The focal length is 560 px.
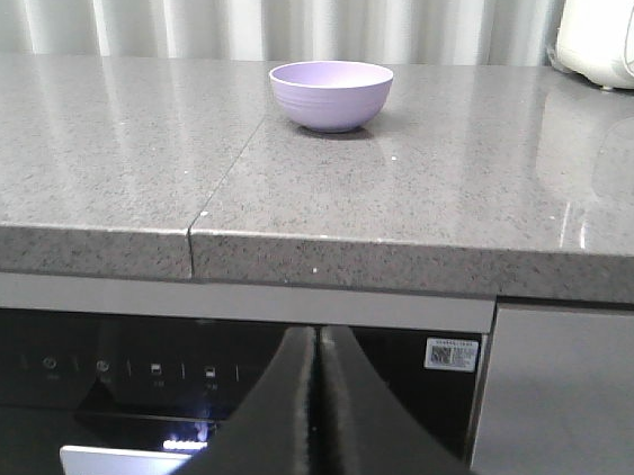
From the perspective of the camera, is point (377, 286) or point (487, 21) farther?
point (487, 21)

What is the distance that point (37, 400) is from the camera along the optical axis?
512mm

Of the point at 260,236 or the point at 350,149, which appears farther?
the point at 350,149

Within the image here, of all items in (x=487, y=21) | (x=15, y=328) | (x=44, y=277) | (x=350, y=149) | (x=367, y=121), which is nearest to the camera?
(x=44, y=277)

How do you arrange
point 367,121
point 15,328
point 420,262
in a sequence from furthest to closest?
point 367,121 → point 15,328 → point 420,262

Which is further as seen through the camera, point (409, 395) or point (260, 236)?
point (409, 395)

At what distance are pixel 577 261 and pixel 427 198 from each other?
120mm

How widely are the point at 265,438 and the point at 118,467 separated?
1.726 feet

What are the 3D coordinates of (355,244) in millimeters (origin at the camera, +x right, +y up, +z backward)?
(27, -5, -387)

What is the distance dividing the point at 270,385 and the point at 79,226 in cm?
35.2

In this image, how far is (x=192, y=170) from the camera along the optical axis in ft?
1.64

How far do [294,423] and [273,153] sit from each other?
0.47 m

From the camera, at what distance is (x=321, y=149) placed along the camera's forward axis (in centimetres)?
55.0

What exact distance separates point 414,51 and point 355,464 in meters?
0.96

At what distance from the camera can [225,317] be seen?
1.421 feet

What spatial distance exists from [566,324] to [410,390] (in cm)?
13.2

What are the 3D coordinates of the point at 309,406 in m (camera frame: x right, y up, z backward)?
(-0.001, -0.027, -0.089)

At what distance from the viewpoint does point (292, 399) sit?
0.09 meters

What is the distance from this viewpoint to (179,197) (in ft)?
1.47

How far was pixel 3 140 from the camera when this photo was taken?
22.47 inches

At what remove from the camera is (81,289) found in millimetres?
430

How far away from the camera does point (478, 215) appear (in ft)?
1.38

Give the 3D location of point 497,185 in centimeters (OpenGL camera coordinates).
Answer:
(15.1, 4.4, -46.9)
